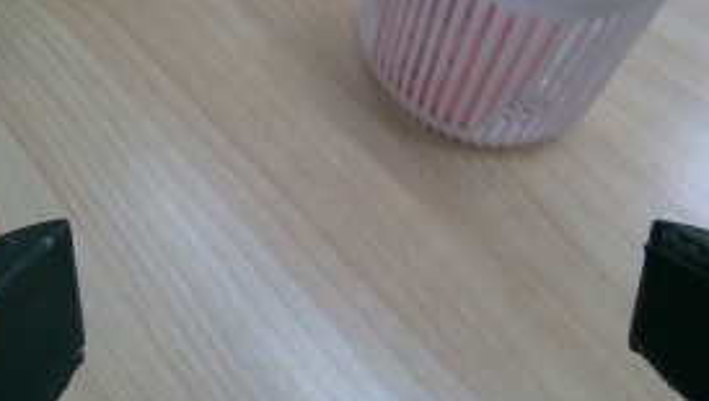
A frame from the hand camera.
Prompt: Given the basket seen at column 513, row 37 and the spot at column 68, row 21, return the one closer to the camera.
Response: the basket seen at column 513, row 37

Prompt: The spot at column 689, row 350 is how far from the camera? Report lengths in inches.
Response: 3.2 in

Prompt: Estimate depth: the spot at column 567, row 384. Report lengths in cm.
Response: 20.7 cm

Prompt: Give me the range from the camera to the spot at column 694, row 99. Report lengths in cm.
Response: 30.7 cm

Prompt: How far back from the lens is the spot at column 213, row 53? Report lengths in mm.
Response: 281 mm

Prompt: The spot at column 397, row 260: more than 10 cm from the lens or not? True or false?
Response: true

